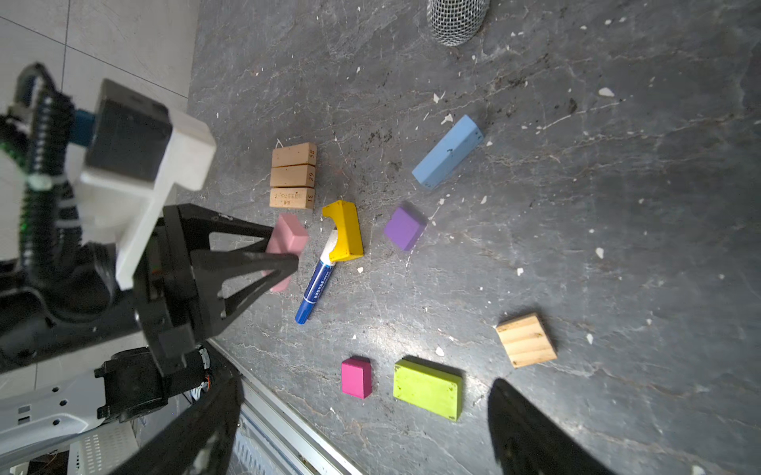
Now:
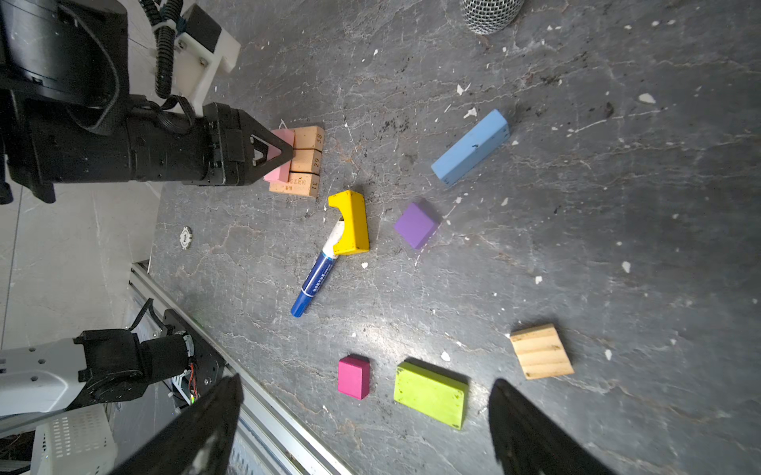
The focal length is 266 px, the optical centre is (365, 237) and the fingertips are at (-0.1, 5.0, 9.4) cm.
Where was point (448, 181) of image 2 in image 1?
[429, 185]
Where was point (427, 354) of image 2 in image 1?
[423, 350]
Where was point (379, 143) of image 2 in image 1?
[367, 153]
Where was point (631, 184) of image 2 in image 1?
[597, 173]
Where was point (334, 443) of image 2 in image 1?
[342, 444]
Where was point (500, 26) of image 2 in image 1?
[466, 37]
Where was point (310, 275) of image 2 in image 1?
[311, 283]
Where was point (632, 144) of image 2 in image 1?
[596, 136]
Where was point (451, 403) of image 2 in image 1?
[446, 396]
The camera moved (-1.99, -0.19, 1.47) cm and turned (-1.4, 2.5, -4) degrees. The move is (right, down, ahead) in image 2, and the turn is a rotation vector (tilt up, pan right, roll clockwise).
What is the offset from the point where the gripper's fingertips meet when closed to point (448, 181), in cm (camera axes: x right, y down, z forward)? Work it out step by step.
In image 1: (429, 185)
Lens distortion: small
Without the rotation = (429, 185) rotated by (1.4, -2.5, 4) degrees = (421, 183)
Parallax in x = 421 - 448 = -27 px
Pixels from centre = 421 - 365 = 56 px
Depth = (focal length * move right - pixels from centre * move ahead) / parallax = (266 * (-1.99) - 56 * 1.47) / (-27) = (-529.34 - 82.32) / (-27) = -611.66 / (-27) = 22.7 cm
Right of the camera ~ 7.1 cm
Down from the camera ~ -4.5 cm
Offset = (right, down, depth) - fingertips = (7.1, -4.5, 22.7) - (-0.1, 5.0, 9.4) = (7.2, -9.5, 13.3) cm
Between the fingers? no
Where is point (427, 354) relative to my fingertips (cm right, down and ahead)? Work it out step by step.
In image 1: (423, 350)
Lens distortion: small
Without the rotation = (423, 350) rotated by (1.4, -2.5, 4) degrees = (403, 345)
Parallax in x = 403 - 427 = -24 px
Pixels from centre = 403 - 365 = 38 px
Depth = (focal length * move right - pixels from centre * move ahead) / parallax = (266 * (-1.99) - 38 * 1.47) / (-24) = (-529.34 - 55.86) / (-24) = -585.2 / (-24) = 24.4 cm
Right of the camera ~ 5.8 cm
Down from the camera ~ 10.0 cm
Offset = (right, down, depth) - fingertips = (5.8, 10.0, 24.4) - (-0.1, 5.0, 9.4) = (5.9, 5.0, 15.0) cm
Between the fingers? no
